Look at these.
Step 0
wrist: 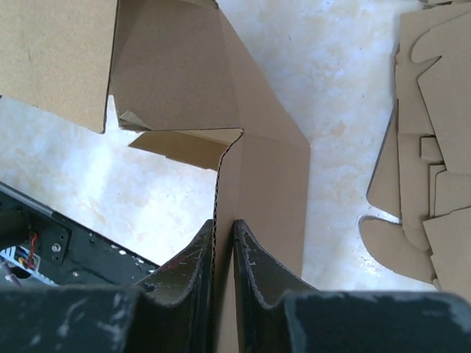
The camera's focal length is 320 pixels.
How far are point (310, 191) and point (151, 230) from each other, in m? approx. 0.243 m
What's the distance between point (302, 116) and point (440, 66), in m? approx. 0.151 m
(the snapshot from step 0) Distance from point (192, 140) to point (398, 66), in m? approx. 0.257 m
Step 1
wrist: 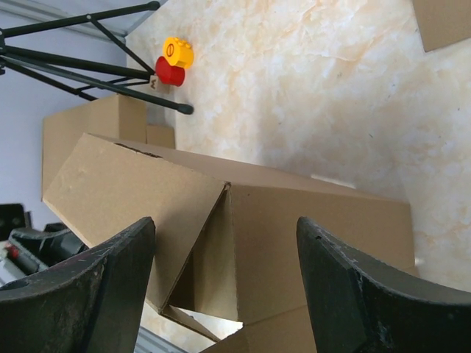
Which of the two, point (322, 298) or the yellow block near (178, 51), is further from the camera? the yellow block near (178, 51)
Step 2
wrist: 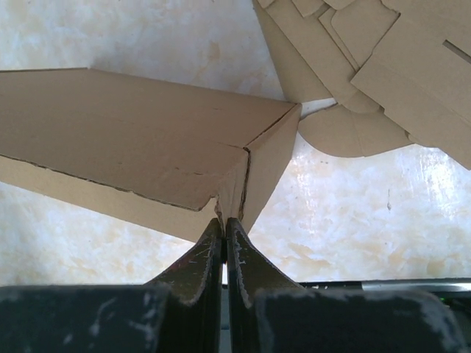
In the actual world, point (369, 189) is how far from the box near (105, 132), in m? approx. 0.256 m
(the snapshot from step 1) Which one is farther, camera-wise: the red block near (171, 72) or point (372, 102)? the red block near (171, 72)
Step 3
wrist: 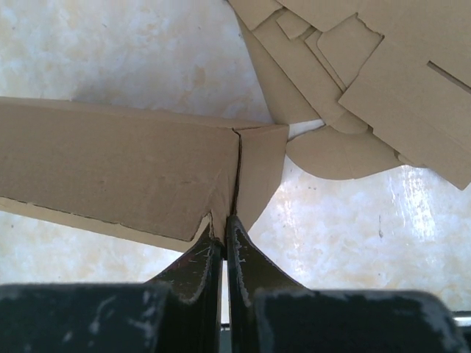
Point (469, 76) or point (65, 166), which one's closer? point (65, 166)
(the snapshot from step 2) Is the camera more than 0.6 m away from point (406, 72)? no
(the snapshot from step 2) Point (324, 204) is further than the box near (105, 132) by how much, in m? approx. 0.164 m
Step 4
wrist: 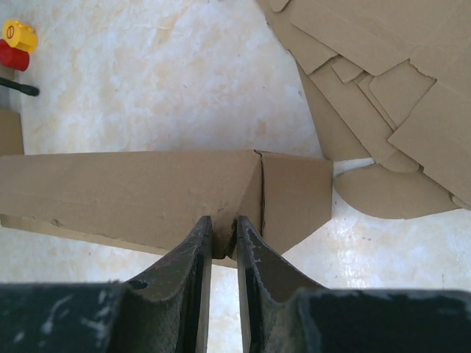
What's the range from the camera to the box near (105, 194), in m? approx. 0.197 m
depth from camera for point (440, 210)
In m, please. approx. 0.278 m
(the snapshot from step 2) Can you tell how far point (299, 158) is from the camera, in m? approx. 0.335 m
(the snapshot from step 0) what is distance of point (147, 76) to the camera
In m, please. approx. 0.124 m
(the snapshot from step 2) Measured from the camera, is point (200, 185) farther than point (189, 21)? no
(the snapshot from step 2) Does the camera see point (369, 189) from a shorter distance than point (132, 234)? yes
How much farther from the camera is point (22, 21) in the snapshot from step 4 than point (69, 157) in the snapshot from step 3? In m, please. 0.452 m
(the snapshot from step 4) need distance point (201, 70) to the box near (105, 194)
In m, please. approx. 0.261 m
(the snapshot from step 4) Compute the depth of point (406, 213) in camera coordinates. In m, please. approx. 0.291 m
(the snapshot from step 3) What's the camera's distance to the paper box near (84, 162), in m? approx. 0.155 m
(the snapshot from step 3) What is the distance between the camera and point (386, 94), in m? approx. 0.268 m
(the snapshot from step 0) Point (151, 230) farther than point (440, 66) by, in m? approx. 0.154 m
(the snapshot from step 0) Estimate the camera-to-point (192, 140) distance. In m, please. approx. 0.424 m
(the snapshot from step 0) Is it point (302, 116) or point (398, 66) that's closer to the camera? point (398, 66)
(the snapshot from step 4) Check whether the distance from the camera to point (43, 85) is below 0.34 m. no
